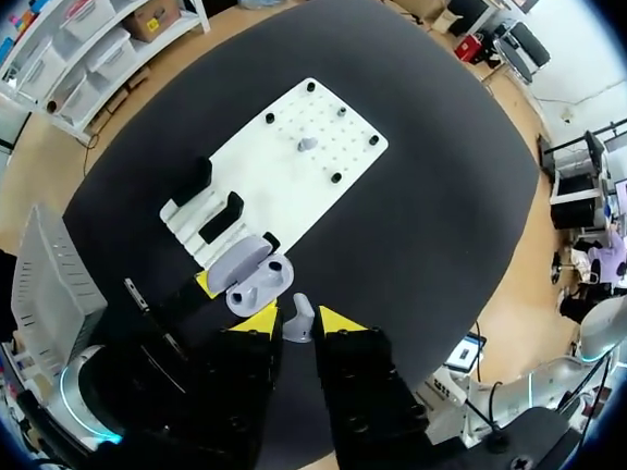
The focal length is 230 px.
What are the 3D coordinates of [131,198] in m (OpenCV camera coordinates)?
(-0.270, -0.052, 0.261)

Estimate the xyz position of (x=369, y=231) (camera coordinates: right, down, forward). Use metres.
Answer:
(0.073, -0.005, 0.296)

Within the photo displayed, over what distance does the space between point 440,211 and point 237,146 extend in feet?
0.996

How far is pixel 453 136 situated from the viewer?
320 mm

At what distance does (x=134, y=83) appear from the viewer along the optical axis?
35.35 inches

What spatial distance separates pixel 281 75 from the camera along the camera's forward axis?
290 mm

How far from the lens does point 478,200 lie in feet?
1.054

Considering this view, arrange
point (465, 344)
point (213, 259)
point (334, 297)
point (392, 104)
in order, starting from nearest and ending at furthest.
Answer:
1. point (213, 259)
2. point (334, 297)
3. point (392, 104)
4. point (465, 344)

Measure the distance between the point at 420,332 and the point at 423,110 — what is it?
35.9cm

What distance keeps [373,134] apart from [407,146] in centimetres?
5.8

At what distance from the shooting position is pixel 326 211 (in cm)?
29.0

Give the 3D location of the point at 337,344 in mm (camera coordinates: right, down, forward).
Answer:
(10, 43, 83)

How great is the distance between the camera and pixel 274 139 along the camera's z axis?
280mm

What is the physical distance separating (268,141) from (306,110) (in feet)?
0.235

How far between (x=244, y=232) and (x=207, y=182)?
0.077m

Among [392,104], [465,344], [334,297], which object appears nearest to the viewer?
[334,297]

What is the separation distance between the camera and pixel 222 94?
280mm

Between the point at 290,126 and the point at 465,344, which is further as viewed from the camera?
the point at 465,344

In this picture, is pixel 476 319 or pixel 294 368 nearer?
pixel 294 368

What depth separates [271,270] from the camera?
142mm

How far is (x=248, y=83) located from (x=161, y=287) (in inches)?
12.83

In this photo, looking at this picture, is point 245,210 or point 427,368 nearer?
point 245,210

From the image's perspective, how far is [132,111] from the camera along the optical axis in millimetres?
945
